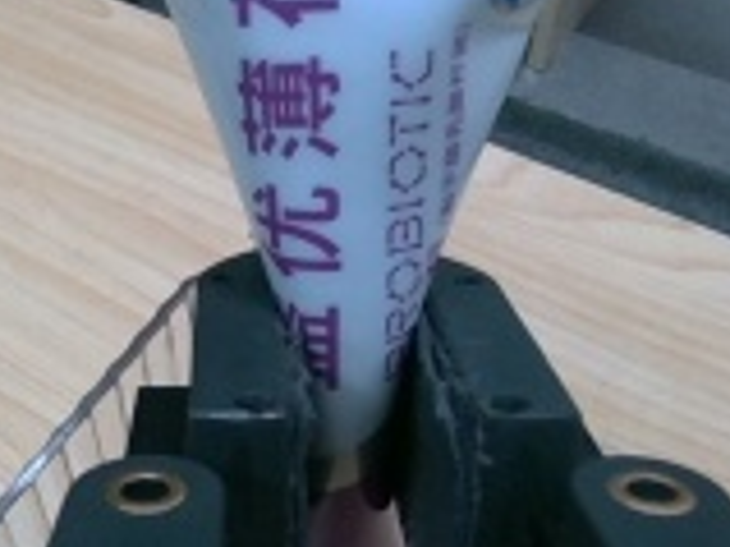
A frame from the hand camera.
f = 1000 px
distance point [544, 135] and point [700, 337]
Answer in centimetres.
~107.0 centimeters.
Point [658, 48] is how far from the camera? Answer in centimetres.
~148.3 centimeters.
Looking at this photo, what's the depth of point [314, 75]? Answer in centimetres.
~7.3 centimeters.
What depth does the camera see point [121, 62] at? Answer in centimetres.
~38.2 centimeters.
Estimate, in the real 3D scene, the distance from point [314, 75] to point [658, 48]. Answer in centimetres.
~150.2 centimeters.
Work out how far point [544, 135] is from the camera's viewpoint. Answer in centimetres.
~134.9 centimeters.
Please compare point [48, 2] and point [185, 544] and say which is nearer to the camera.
Point [185, 544].
